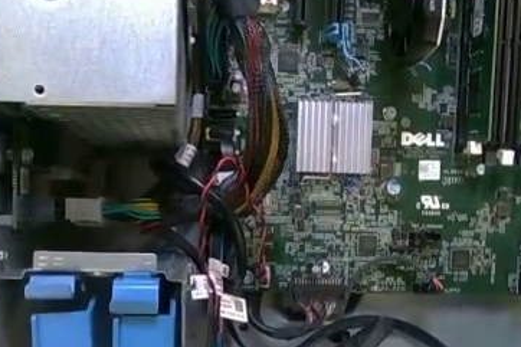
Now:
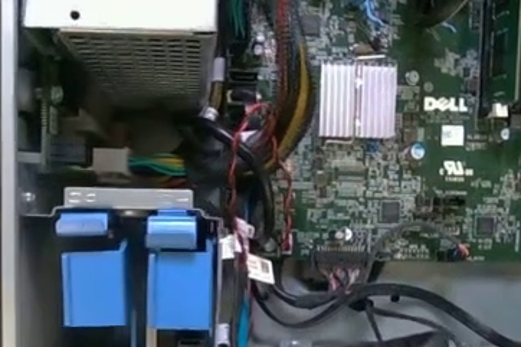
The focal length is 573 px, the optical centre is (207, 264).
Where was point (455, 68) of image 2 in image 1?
[432, 103]
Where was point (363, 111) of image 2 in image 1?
[340, 147]
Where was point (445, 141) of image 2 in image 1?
[422, 176]
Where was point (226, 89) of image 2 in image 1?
[205, 126]
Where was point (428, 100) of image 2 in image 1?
[405, 135]
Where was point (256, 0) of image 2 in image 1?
[232, 44]
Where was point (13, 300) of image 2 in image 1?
out of view
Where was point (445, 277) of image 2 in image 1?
[421, 307]
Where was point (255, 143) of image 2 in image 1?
[228, 187]
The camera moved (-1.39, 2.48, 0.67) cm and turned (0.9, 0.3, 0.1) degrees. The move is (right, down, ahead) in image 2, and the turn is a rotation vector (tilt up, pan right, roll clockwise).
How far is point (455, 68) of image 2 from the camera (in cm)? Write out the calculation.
Match in image 1: (432, 103)
Lens distortion: small
Corrected for the turn = (432, 103) rotated by (-0.9, -0.3, -0.1) degrees = (427, 113)
Shift in y = 113 - 68 = 45 px
Pixels from centre = 113 - 264 = -151 px
Depth = (focal length * move down - pixels from centre * move ahead) / shift = (573 * 2.48 - (-151) * 0.67) / 45 = (1421.04 - (-101.17)) / 45 = 1522.21 / 45 = 33.8 cm
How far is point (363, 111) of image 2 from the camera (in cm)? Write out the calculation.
Match in image 1: (340, 147)
Lens distortion: small
Corrected for the turn = (340, 147) rotated by (-0.9, -0.3, -0.1) degrees = (336, 156)
Shift in y = 156 - 111 = 45 px
Pixels from centre = 156 - 264 = -108 px
Depth = (focal length * move down - pixels from centre * move ahead) / shift = (573 * 2.48 - (-108) * 0.67) / 45 = (1421.04 - (-72.36)) / 45 = 1493.4 / 45 = 33.2 cm
